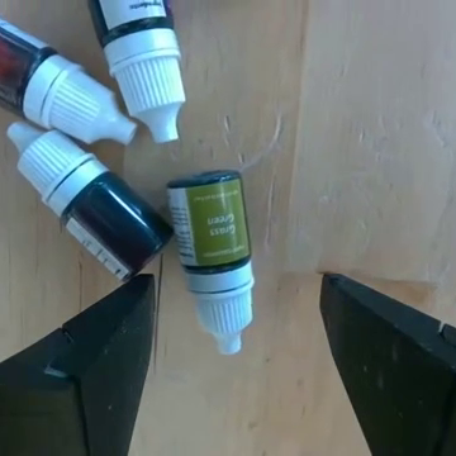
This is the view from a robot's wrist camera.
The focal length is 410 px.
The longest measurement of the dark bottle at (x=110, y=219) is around 48 millimeters.
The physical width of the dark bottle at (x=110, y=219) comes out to 17 millimeters.
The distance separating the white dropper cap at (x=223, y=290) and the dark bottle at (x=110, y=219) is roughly 33 millimeters.
